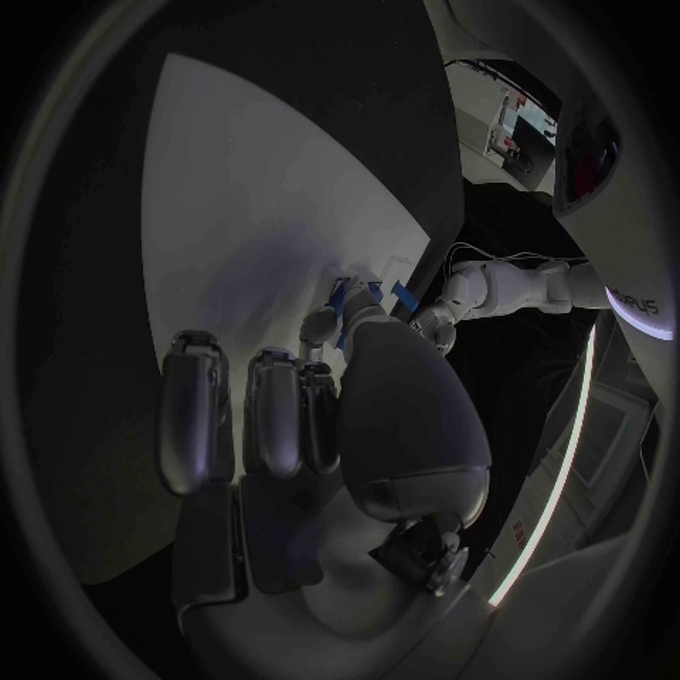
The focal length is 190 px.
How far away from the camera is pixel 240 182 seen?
0.211 feet

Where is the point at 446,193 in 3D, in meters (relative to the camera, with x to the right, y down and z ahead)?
(0.199, -0.209, 0.268)

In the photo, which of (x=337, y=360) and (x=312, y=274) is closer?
(x=312, y=274)

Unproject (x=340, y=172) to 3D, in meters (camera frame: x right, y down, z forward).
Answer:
(0.003, -0.083, 0.101)

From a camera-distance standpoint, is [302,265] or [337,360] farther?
[337,360]

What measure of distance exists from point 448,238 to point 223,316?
0.619 meters

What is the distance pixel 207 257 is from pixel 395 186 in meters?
0.163

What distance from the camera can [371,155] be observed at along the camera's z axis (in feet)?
0.361

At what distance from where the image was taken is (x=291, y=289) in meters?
0.127

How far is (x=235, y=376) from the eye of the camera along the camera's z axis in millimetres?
128

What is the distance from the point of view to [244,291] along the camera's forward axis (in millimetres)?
98

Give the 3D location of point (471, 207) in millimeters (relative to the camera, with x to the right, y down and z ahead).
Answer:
(939, -733, 1003)

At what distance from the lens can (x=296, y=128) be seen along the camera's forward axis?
66 mm

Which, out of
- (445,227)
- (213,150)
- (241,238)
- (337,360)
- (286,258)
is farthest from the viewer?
(445,227)

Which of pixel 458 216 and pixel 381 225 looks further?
pixel 458 216

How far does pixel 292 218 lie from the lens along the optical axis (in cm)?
9.6

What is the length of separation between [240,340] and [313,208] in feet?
0.264

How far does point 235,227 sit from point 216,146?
3.1 centimetres

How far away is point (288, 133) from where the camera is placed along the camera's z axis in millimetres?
66

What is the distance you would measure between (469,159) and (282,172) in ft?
6.055

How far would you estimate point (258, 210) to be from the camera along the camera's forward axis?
0.079 meters

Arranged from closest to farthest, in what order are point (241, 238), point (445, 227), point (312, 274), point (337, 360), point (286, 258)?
point (241, 238) → point (286, 258) → point (312, 274) → point (337, 360) → point (445, 227)

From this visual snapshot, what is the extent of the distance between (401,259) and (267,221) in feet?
0.752
